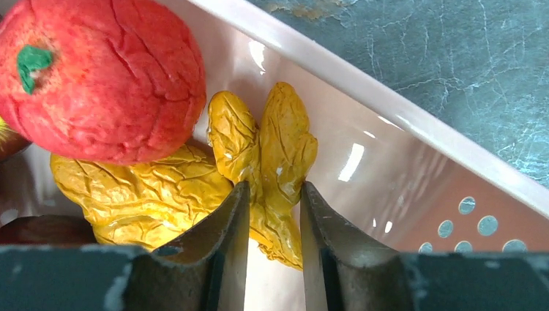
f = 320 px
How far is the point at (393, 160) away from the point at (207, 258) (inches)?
4.7 in

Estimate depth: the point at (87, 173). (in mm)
139 mm

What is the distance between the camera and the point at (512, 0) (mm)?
130 mm

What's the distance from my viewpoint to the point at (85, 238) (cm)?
15.8 cm

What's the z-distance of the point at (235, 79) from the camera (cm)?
14.8 cm

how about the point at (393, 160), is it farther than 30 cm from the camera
no

